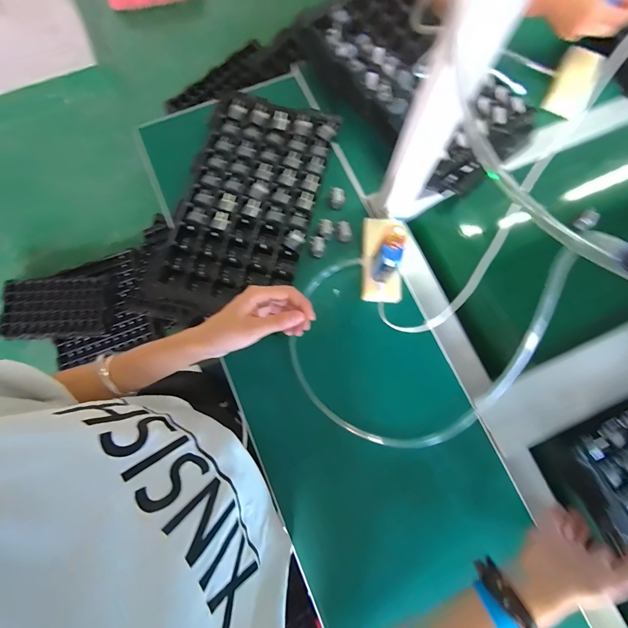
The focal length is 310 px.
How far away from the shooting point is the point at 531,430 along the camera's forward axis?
42.9cm

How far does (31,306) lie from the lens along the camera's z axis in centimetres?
116.7

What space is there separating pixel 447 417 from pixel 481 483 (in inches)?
3.25

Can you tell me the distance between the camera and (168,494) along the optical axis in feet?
0.829

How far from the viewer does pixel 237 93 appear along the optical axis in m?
0.520

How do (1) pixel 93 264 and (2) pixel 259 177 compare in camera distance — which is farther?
(1) pixel 93 264

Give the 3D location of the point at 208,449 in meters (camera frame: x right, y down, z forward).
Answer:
(-0.108, 0.139, 0.323)

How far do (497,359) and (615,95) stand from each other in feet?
1.777

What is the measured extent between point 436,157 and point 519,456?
407mm

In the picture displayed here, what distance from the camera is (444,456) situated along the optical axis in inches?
15.98

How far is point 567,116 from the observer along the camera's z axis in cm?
54.5

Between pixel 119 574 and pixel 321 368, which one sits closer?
pixel 119 574

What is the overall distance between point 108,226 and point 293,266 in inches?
61.20

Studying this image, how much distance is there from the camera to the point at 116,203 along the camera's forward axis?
1.644m

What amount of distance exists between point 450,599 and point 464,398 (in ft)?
0.724

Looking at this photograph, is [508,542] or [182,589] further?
[508,542]

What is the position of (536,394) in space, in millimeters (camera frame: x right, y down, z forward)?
(311, 112, 440)

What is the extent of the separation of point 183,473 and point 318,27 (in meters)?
0.671

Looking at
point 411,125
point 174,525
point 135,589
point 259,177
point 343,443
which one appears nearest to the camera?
point 135,589

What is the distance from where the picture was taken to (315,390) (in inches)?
17.74

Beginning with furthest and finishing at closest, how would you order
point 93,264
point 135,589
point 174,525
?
1. point 93,264
2. point 174,525
3. point 135,589

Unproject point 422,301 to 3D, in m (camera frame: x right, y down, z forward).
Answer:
(0.169, -0.019, 0.493)

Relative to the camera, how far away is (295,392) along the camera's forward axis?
452 millimetres
